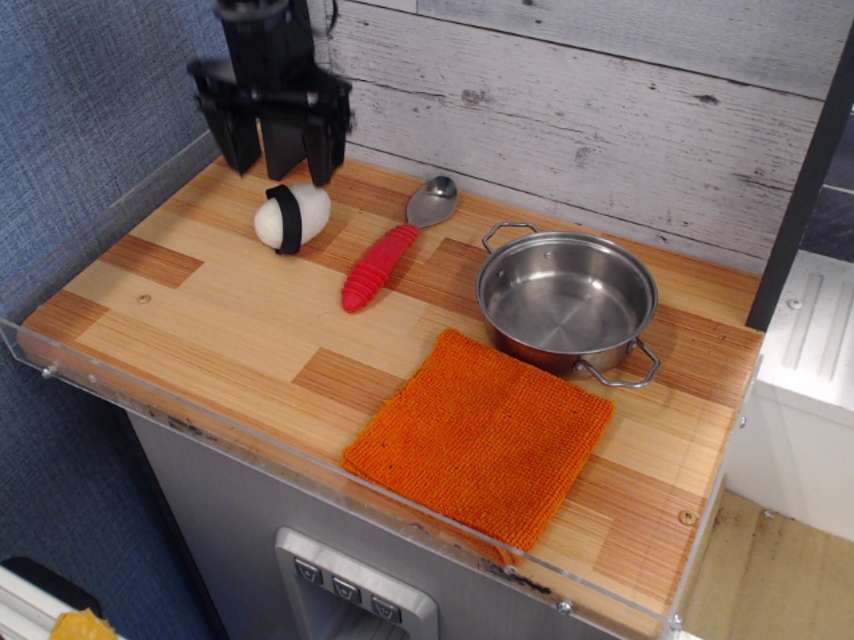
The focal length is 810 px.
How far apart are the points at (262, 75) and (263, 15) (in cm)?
3.8
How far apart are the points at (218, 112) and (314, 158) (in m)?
0.06
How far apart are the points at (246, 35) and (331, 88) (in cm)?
5.1
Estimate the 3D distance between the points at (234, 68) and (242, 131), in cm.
5.2
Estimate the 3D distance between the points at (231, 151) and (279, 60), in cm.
7.5
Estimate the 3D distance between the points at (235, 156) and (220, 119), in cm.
2.7
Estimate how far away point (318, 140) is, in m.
0.46
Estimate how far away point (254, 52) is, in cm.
43.3
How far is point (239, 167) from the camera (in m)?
0.50
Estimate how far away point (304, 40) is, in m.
0.46
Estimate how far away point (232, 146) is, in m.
0.48
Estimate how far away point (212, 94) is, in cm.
47.1
